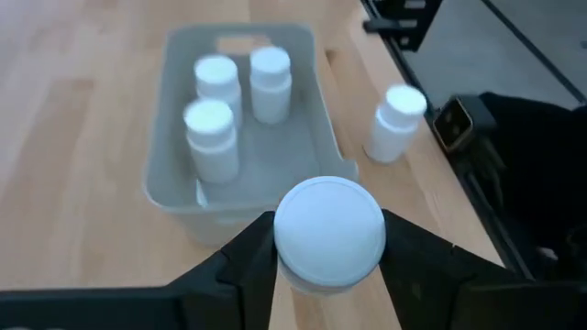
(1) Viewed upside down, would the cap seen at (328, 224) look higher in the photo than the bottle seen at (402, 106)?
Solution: yes
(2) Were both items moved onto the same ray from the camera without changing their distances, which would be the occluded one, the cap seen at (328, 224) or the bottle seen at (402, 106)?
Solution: the bottle
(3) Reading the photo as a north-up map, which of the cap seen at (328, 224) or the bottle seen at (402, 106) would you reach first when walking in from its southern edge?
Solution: the cap
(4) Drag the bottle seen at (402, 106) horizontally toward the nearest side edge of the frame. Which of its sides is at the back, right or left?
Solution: left
